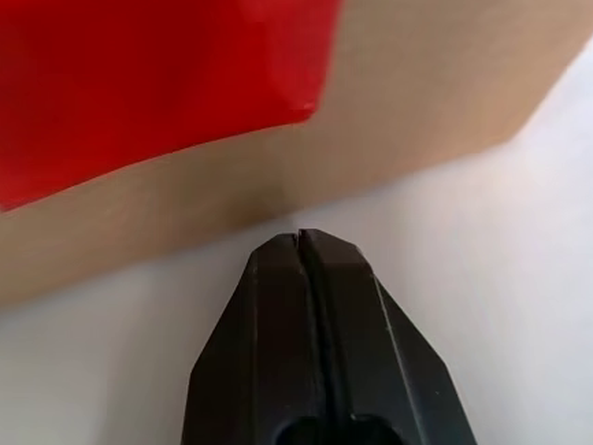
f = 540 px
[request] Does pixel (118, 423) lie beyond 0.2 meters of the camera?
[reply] Nope
